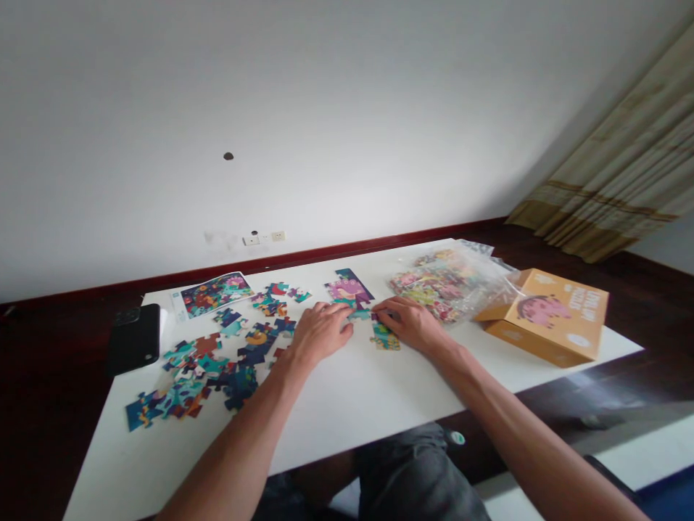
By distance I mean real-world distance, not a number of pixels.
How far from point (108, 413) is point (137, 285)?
4.684ft

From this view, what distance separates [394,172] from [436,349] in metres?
1.354

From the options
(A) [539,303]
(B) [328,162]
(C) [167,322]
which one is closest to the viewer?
(C) [167,322]

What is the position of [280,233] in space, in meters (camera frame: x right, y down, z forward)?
(-0.434, -0.225, 1.387)

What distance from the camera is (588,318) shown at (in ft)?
1.567

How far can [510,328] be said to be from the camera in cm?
45.2

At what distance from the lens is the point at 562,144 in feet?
5.303

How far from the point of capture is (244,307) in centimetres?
47.4

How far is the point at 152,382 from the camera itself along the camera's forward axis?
12.92 inches

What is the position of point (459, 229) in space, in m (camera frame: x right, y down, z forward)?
(1.023, -0.385, 2.346)

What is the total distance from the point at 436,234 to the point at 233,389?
221.4cm

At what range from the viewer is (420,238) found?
2.151m

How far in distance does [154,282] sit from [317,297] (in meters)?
1.477

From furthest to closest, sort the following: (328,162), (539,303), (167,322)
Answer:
(328,162), (539,303), (167,322)

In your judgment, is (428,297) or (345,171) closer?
(428,297)

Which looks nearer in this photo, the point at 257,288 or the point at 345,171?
the point at 257,288

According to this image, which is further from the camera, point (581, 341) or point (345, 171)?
point (345, 171)

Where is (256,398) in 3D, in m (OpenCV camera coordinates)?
(-0.126, 0.252, 0.293)

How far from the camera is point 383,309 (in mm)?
478

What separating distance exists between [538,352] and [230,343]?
54.2cm

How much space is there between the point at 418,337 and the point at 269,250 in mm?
1281

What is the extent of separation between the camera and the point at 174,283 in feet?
4.507

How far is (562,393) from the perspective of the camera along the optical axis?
1031mm
